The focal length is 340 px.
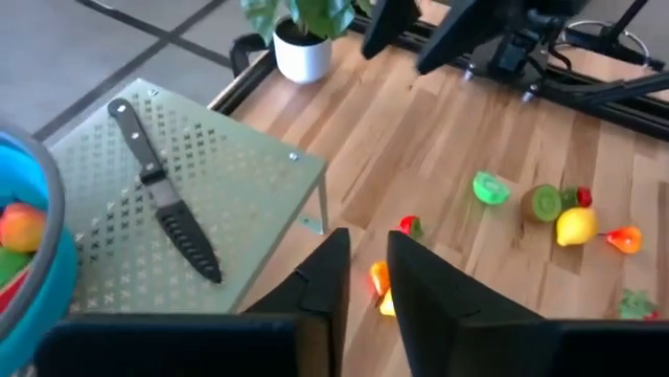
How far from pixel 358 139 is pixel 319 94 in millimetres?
114

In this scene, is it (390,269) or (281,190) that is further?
(281,190)

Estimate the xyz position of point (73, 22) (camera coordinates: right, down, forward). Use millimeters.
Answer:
(-1653, -1059, 2104)

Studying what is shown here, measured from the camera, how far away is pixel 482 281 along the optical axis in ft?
1.355

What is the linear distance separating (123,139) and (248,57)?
1.165ft

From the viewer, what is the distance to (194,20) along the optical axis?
215.6 centimetres

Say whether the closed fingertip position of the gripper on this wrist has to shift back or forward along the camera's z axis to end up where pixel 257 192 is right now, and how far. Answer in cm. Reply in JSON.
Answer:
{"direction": "forward", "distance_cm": 18.3}

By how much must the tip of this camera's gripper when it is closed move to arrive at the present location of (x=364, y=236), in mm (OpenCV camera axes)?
(26, 39, 330)

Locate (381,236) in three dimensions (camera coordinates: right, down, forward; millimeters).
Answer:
(58, 58, 440)

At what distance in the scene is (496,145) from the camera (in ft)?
1.729

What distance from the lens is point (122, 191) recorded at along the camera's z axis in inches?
11.14

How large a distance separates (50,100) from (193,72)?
73.0 centimetres

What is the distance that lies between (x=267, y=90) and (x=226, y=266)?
0.389 m

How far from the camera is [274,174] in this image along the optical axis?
30.3 centimetres

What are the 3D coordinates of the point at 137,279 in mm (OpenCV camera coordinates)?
(-146, 64, 246)

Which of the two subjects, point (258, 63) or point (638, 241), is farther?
point (258, 63)

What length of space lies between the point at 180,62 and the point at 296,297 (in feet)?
7.262

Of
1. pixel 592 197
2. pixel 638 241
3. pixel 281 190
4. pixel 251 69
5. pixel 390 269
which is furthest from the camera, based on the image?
pixel 251 69

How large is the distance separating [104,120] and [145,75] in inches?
73.01

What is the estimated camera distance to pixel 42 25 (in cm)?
207.2

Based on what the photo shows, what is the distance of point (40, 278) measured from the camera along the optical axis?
0.558 feet

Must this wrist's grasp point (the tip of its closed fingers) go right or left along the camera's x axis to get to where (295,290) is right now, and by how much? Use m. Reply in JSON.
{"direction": "left", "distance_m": 0.018}

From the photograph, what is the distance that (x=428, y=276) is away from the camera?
0.240ft

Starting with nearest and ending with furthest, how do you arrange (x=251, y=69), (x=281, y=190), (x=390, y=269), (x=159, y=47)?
(x=390, y=269), (x=281, y=190), (x=251, y=69), (x=159, y=47)

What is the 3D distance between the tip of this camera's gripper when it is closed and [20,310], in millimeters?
176

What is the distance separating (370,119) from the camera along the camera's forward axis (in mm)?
545

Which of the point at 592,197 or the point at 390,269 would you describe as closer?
the point at 390,269
